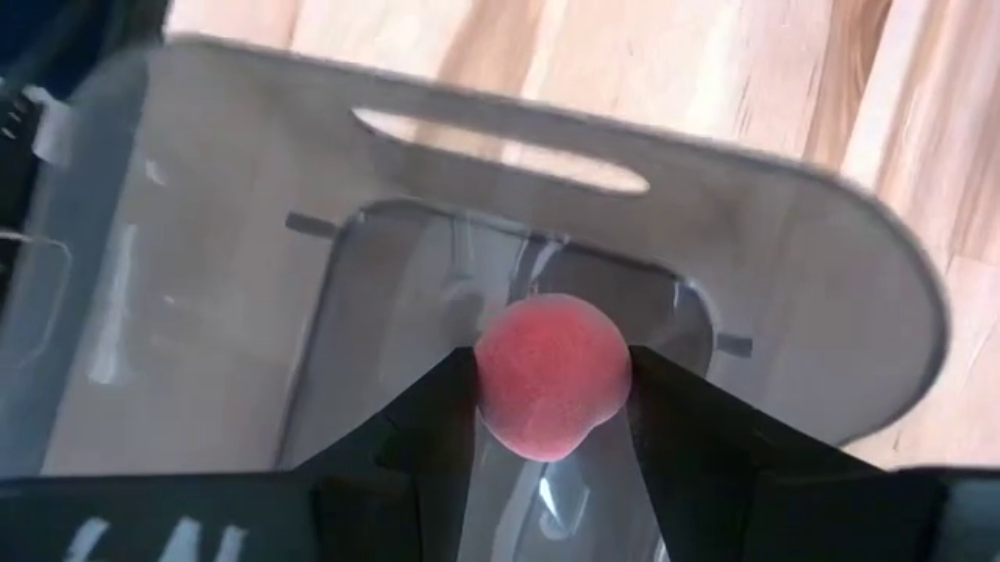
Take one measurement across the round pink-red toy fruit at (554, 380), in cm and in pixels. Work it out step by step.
Physical size ≈ 3.0 cm
Opposite edges: (497, 316), (596, 427)
Size in the image = sqrt((596 - 497)^2 + (427 - 316)^2) = 149 px
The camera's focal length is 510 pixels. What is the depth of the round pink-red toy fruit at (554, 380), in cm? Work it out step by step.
Distance from the camera = focal length * physical size / size in the image = 510 * 3.0 / 149 = 10.3 cm
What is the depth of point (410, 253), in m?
0.160
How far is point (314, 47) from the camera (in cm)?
17.0
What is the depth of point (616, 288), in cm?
14.6
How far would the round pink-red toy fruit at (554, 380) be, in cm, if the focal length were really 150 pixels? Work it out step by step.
Distance from the camera = focal length * physical size / size in the image = 150 * 3.0 / 149 = 3.0 cm
